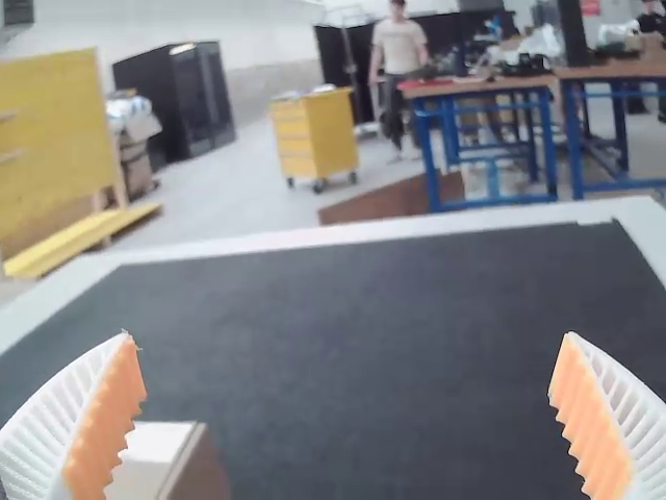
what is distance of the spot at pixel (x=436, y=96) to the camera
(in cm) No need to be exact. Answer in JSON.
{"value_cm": 299}
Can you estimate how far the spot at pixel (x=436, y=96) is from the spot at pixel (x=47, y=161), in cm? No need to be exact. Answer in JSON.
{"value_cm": 342}
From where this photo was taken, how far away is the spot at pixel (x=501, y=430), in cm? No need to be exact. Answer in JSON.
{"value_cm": 45}
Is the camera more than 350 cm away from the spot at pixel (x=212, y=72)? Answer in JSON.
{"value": true}
